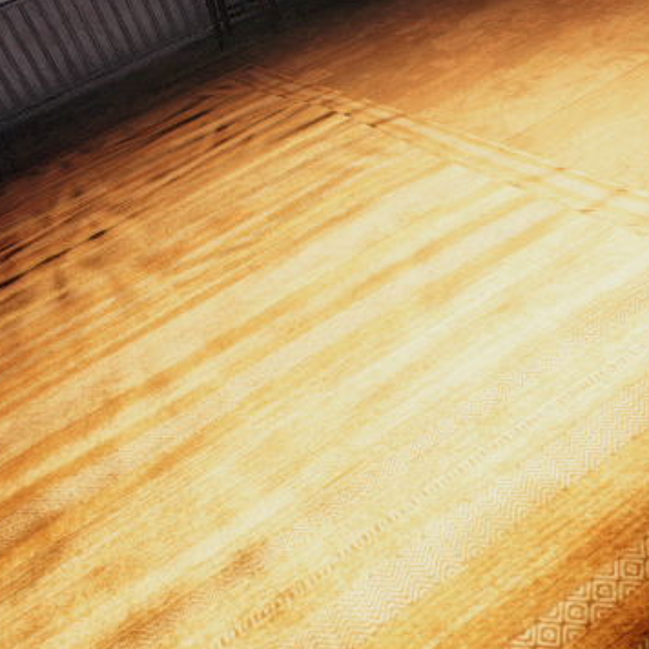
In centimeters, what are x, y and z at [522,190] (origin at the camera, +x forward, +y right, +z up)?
(184, 62, 43)

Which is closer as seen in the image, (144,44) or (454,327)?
(454,327)

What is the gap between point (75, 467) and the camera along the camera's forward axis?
150 centimetres

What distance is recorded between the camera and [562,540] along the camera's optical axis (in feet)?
3.44

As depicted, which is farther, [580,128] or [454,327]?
[580,128]

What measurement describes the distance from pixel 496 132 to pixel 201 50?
3.65 meters

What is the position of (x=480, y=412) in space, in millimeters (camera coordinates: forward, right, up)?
(1280, 328, -183)

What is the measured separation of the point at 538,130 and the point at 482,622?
1.81 meters

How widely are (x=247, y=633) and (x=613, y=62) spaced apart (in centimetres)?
254

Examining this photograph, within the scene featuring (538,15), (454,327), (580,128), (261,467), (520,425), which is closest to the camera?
(520,425)

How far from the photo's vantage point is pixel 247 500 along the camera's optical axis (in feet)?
4.20

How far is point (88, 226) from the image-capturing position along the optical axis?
2.65 m

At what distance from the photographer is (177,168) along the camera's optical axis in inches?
113

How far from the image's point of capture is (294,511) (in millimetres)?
1230

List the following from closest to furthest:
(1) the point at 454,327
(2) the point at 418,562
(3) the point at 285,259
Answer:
(2) the point at 418,562 → (1) the point at 454,327 → (3) the point at 285,259

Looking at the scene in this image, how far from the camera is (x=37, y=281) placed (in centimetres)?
238

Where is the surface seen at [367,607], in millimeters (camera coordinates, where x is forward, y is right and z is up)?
(1052, 71, -485)

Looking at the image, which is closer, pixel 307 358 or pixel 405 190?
pixel 307 358

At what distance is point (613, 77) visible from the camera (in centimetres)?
235

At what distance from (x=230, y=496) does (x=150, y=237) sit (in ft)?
4.60

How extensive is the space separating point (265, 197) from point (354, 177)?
375mm

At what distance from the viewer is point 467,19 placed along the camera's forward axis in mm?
3446

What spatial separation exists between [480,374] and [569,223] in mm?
603
